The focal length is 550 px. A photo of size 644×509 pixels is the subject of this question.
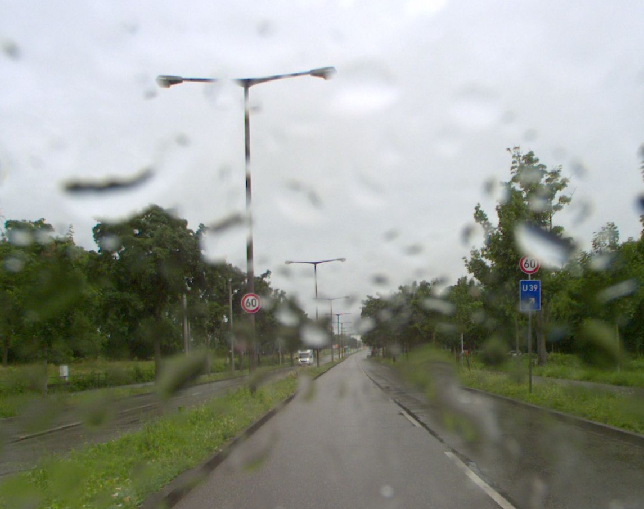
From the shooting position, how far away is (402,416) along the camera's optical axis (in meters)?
12.5

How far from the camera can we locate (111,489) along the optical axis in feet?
16.6

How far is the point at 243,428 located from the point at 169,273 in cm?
2093

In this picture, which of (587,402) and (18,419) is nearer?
(587,402)

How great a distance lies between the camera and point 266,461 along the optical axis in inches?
288

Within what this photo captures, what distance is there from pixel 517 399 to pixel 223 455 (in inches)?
419

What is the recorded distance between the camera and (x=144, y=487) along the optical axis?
5084 millimetres

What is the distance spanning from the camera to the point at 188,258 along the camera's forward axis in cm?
3089

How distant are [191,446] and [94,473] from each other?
1597mm

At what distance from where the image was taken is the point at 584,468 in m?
6.61

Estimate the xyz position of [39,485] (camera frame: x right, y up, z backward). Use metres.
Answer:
(-2.83, -2.27, -5.15)

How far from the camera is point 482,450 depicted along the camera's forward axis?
788cm

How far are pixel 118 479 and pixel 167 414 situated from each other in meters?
5.52

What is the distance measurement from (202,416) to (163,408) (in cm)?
123

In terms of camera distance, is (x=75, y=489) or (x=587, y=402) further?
(x=587, y=402)

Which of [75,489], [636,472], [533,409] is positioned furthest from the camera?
[533,409]

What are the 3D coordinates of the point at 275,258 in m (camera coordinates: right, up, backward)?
(-1.42, -0.19, -16.87)

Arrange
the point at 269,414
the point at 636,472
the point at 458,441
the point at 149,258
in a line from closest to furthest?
the point at 636,472, the point at 458,441, the point at 269,414, the point at 149,258

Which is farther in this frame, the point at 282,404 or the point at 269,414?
the point at 282,404

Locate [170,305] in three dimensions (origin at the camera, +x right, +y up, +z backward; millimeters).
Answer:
(-10436, -3522, -37471)

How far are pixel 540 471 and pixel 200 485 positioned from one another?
4.21m

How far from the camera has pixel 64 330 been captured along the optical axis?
67.8 ft

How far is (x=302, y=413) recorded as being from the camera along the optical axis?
13521 mm
